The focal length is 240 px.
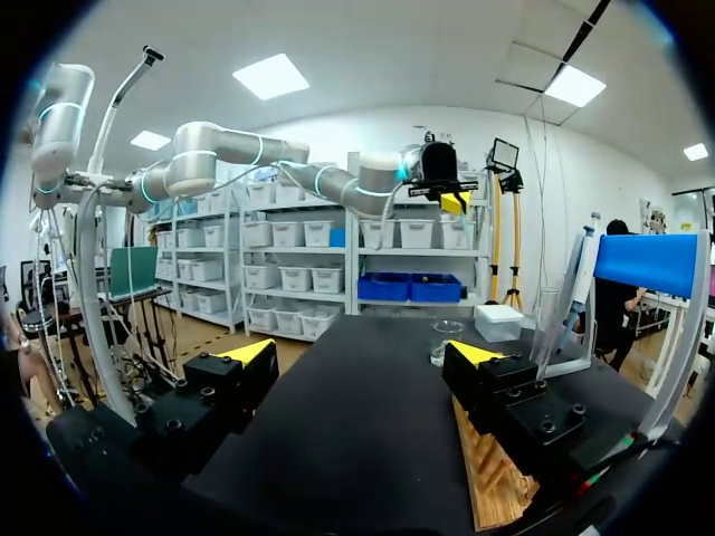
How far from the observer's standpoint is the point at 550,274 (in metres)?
2.070

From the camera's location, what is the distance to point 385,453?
210mm

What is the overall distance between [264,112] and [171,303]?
9.857ft

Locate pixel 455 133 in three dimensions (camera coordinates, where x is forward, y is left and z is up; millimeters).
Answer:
(2177, -1023, 1418)

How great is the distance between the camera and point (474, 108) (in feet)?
6.881

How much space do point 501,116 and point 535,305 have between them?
2234mm

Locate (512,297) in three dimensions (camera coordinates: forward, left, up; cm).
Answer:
(176.3, -132.1, -31.3)

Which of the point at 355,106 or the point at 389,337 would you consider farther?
the point at 355,106

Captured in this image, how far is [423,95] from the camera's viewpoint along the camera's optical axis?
201.3cm

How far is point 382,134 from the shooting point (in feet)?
7.678

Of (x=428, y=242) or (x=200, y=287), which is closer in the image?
(x=428, y=242)

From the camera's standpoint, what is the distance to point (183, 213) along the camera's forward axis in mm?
2630

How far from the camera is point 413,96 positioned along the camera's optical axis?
205.6 centimetres

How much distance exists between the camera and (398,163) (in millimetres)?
537

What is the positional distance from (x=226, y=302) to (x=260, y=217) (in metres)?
1.206

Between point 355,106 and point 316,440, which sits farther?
point 355,106

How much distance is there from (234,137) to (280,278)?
206.7 cm
